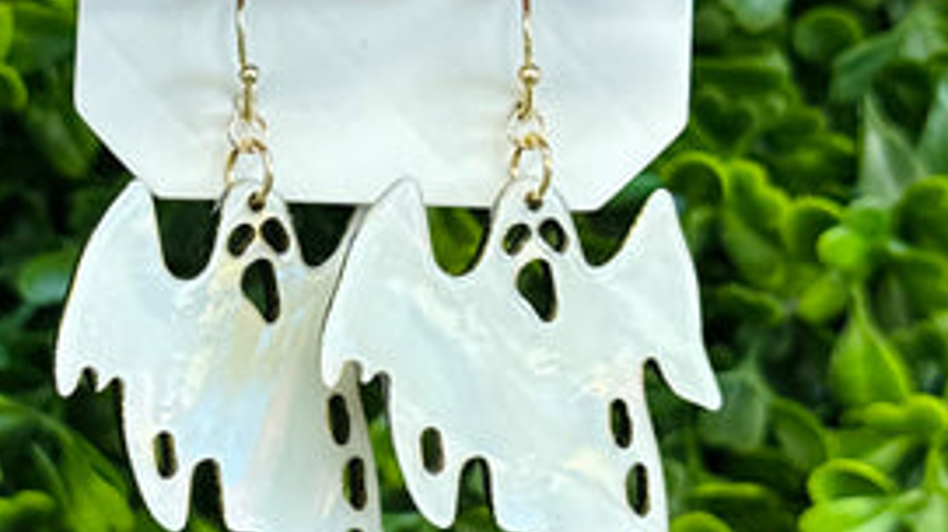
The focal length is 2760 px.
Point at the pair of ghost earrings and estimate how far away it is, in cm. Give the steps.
Pixel: (418, 334)
Opposite edges: (68, 320), (711, 404)
Span in the image = sqrt((711 - 68)**2 + (404 - 320)**2) = 648 px
True span ~ 5.2 cm
Distance = focal length * true span / span in the image = 2760 * 5.2 / 648 = 22.1 cm
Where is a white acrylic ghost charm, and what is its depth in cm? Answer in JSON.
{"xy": [529, 376], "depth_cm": 22.1}
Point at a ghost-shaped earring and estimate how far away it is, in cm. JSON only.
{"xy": [229, 369], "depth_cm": 22.2}
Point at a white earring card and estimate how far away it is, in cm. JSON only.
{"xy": [365, 8], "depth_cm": 22.7}
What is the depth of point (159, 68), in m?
0.226
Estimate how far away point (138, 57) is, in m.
0.226
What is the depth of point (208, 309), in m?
0.222
